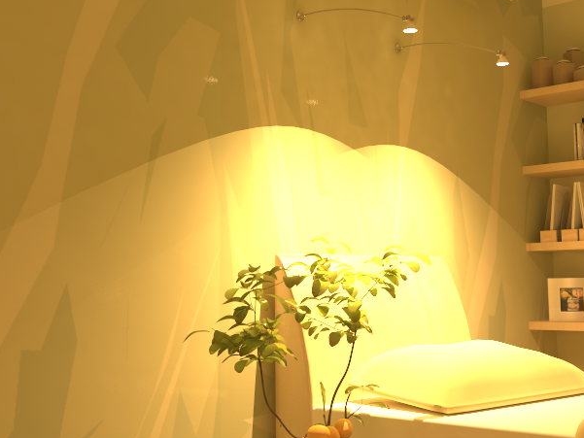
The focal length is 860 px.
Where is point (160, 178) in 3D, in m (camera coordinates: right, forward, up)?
(-0.41, 2.72, 0.13)

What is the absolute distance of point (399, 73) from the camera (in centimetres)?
368

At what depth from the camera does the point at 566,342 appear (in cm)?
454

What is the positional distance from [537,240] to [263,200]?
2024 millimetres

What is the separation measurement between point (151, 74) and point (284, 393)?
1148 millimetres

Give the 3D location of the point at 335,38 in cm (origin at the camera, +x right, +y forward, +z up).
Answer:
(17, 338, 72)

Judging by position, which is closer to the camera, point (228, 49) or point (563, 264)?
point (228, 49)

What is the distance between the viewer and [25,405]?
7.72 feet

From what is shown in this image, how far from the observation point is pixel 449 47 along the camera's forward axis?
13.1 ft

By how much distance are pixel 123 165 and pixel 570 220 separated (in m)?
2.63

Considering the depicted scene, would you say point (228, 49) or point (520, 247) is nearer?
point (228, 49)

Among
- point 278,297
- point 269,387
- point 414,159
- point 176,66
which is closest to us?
point 278,297

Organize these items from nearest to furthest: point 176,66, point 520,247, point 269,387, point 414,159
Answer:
point 176,66, point 269,387, point 414,159, point 520,247

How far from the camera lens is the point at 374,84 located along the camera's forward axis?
3.55 m

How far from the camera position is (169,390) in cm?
270

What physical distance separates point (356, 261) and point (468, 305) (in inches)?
36.5

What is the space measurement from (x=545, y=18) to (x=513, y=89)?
23.1 inches

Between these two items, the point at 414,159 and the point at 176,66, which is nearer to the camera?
the point at 176,66

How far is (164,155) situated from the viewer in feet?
8.97

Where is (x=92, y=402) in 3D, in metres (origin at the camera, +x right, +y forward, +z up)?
(-0.56, 2.50, -0.52)

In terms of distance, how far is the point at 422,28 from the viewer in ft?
12.6

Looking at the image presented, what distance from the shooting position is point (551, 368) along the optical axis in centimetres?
296

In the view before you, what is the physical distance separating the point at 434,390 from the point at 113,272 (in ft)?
3.42
